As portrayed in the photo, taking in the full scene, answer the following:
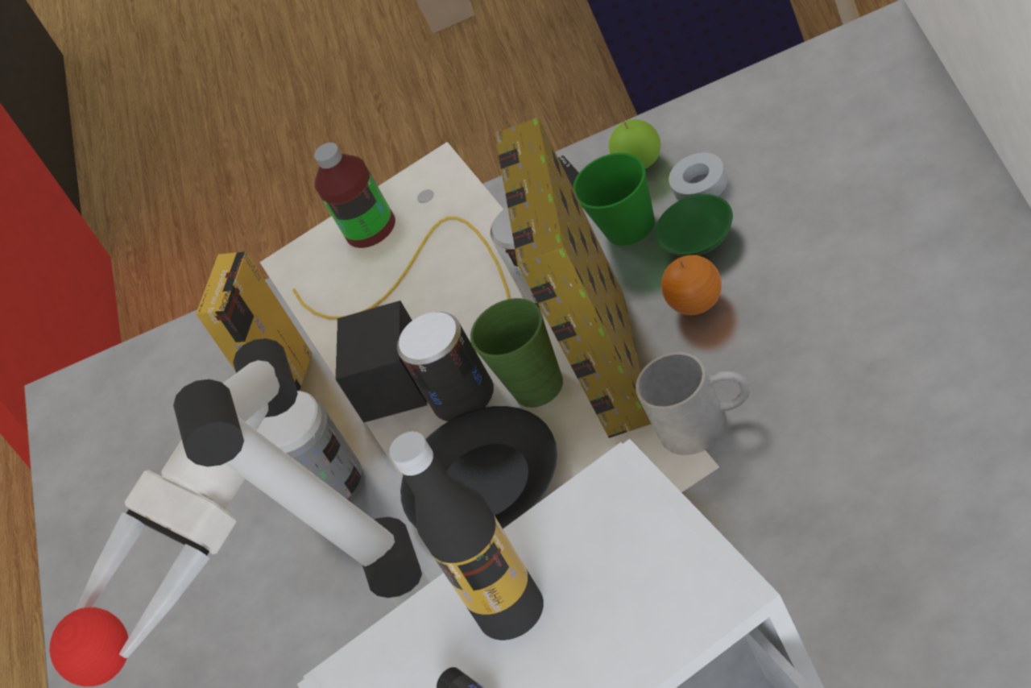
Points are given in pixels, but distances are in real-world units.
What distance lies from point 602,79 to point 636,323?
166.7cm

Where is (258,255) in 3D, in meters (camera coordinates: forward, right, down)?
(4.064, -0.472, -0.162)

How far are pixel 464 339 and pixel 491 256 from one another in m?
0.23

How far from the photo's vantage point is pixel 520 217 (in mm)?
2192

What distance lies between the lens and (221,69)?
448.8cm

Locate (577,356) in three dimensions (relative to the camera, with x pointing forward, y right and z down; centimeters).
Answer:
(225.0, 6.3, 1.3)

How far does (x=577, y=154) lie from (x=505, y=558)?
3.113 feet

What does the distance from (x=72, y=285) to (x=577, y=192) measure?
1.63m

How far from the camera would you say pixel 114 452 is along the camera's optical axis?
260.7 centimetres

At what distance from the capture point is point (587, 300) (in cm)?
219.5

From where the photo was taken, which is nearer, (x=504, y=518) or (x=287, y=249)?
(x=504, y=518)

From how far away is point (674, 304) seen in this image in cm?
238.9

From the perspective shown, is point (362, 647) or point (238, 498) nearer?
point (362, 647)

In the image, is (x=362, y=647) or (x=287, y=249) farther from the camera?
(x=287, y=249)

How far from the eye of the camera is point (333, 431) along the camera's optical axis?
2380 mm

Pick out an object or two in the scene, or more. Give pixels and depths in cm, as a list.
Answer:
- cup (519, 350): 233.0 cm
- box (248, 312): 246.6 cm

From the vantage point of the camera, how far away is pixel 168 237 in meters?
4.19

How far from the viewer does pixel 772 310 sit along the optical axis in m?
2.38
